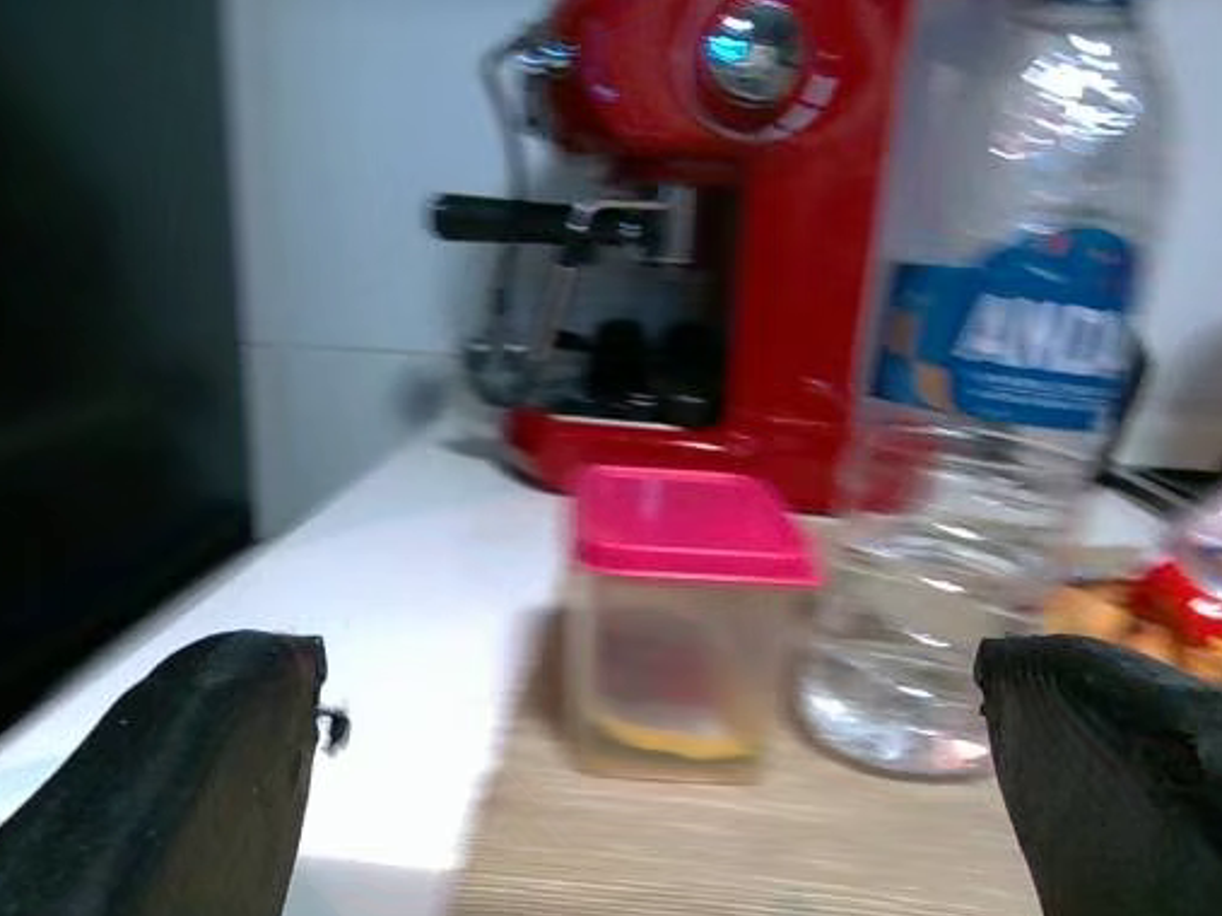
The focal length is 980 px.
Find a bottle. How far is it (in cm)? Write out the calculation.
Position in the image: (989, 432)
Edge pixels: (877, 359), (1120, 408)
Size in the image = sqrt((1120 - 877)^2 + (408 - 359)^2) = 248 px
Real size: about 5.7 cm
Depth = focal length * real size / size in the image = 980 * 5.7 / 248 = 22.5 cm
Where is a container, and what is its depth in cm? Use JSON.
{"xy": [688, 620], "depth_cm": 24.3}
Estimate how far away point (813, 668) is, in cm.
27.3
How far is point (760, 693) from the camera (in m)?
0.252
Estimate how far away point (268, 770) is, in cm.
8.4
